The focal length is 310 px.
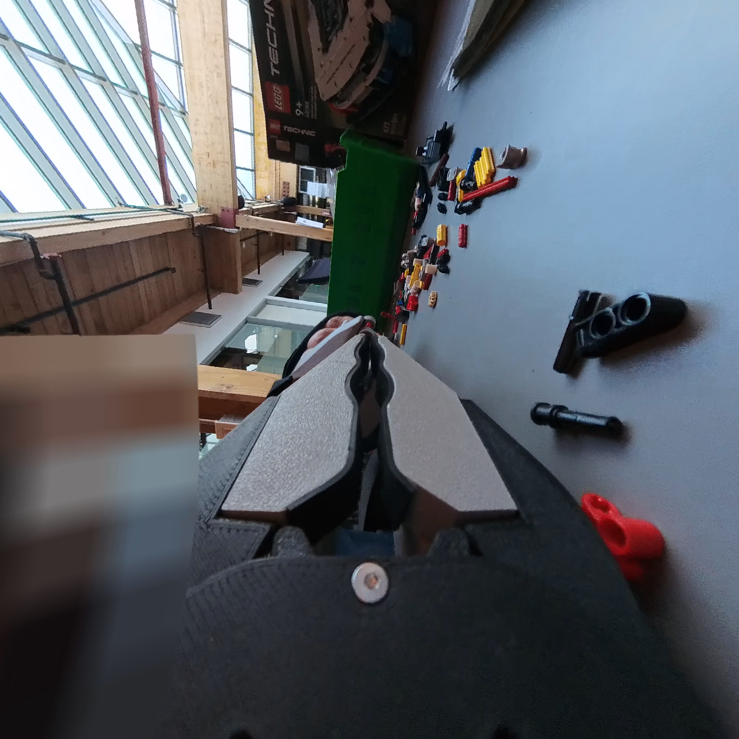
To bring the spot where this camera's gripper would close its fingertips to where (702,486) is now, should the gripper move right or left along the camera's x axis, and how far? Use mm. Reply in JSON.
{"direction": "right", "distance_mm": 60}

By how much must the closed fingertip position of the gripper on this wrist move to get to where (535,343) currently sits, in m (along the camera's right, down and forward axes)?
(0.059, 0.005, -0.043)

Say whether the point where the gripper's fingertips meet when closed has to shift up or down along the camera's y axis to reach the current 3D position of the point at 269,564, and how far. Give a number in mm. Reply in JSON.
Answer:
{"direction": "down", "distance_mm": 47}

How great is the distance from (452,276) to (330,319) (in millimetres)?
110

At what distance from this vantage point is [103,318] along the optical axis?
11.275 feet

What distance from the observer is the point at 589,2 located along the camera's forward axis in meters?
0.105

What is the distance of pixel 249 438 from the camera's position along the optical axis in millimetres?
81

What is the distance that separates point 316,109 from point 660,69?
62.4 centimetres

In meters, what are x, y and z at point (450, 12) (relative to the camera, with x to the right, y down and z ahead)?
(0.088, -0.386, 0.335)

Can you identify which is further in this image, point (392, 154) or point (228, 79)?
point (228, 79)

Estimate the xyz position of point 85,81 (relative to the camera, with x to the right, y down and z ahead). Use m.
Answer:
(-3.787, -3.838, 4.130)

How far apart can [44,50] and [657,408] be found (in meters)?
6.689

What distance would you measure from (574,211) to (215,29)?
605.2 cm

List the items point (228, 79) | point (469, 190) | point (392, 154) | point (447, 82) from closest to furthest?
point (469, 190) → point (447, 82) → point (392, 154) → point (228, 79)

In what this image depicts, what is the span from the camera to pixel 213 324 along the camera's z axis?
4.411 m

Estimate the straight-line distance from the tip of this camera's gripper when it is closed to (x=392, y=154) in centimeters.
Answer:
34.6

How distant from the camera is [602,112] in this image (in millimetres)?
92

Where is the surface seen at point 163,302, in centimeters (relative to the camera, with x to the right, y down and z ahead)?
(-292.7, -95.0, 441.2)

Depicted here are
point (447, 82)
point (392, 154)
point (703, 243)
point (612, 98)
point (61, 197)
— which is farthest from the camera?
point (61, 197)

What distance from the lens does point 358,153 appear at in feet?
1.246

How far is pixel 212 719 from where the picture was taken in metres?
0.037

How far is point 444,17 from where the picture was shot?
371 mm

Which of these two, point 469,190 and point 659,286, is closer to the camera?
point 659,286

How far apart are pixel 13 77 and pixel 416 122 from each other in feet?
18.758

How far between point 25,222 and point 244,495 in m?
4.168

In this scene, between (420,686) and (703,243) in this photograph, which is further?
(703,243)

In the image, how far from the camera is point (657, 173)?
72 mm
